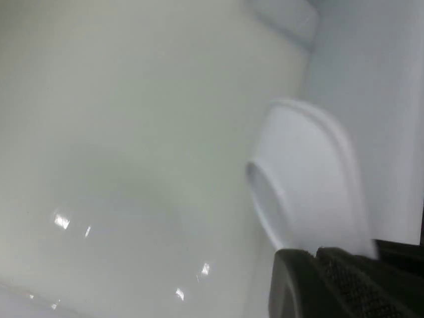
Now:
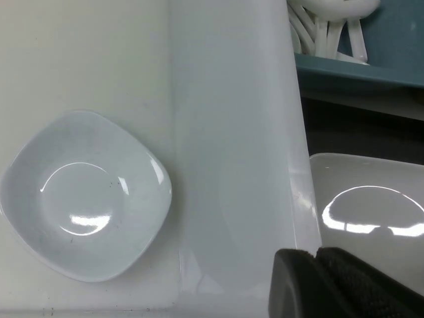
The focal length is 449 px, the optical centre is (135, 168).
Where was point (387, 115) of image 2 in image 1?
out of view
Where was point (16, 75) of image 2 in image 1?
[156, 112]
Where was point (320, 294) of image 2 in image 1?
on the gripper
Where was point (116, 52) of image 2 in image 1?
[245, 122]
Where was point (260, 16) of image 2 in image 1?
[411, 144]
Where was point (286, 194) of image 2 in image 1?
hidden
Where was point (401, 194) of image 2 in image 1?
out of view
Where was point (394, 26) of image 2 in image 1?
out of view
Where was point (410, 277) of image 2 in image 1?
out of view
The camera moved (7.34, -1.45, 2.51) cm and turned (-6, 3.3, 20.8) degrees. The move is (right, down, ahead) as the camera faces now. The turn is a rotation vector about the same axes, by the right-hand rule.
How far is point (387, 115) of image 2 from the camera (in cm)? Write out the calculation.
Match in image 1: out of view, so can't triangulate
Depth: about 51.2 cm
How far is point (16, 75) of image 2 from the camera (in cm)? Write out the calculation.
Match in image 1: (156, 112)
Lens distortion: small
With the camera's turn undone = (156, 112) rotated by (6, -3.3, -20.8) degrees = (101, 65)
Parallax in x = 101 - 16 = 85 px
Pixels from centre = 101 - 135 = -34 px
Depth = (focal length * move right - pixels from centre * move ahead) / parallax = (449 * 7.34 - (-34) * 2.51) / 85 = (3295.66 - (-85.34)) / 85 = 3381 / 85 = 39.8 cm
